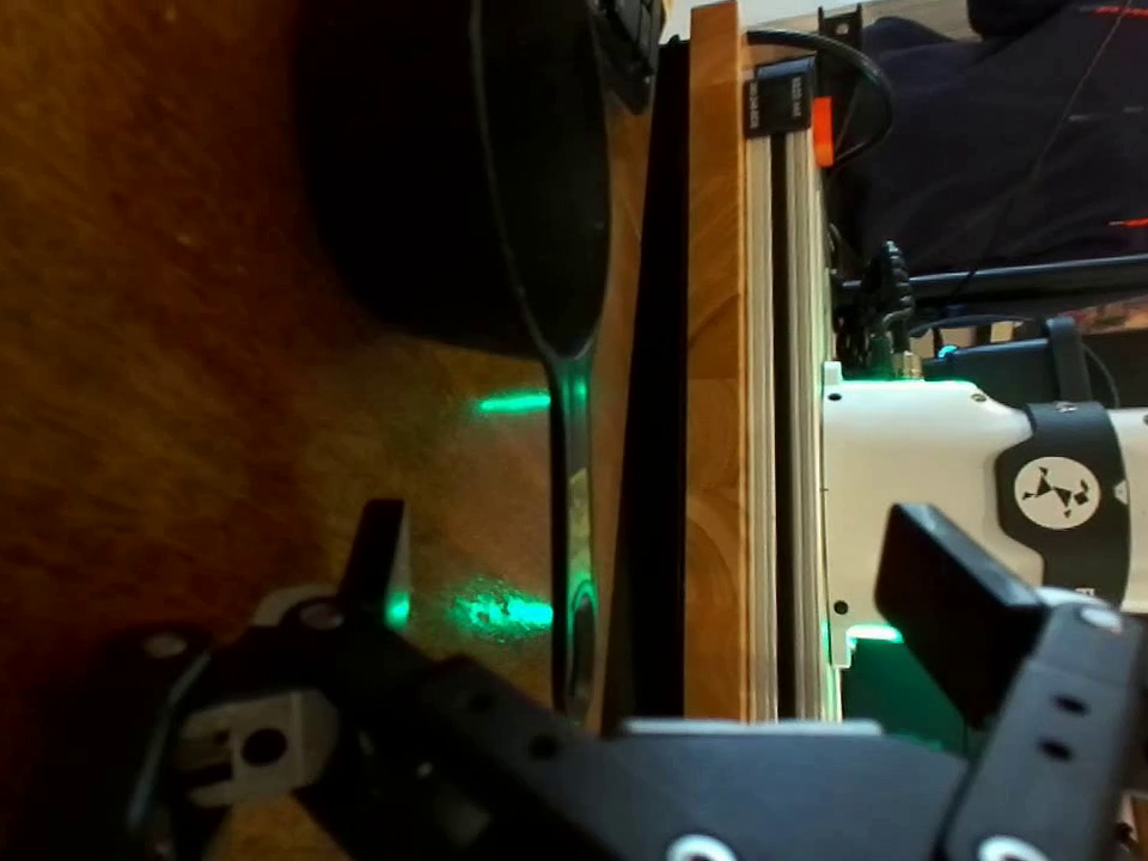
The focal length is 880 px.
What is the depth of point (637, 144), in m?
0.401
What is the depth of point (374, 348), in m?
0.180
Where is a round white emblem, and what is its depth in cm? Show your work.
Location: (1057, 492)
Edges: (1057, 457), (1057, 529)
Span in pixels = 529 - 457 = 72 px
Physical span ≈ 3.6 cm
Depth = focal length * physical span / span in pixels = 880 * 3.6 / 72 = 44.0 cm
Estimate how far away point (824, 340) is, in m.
0.564
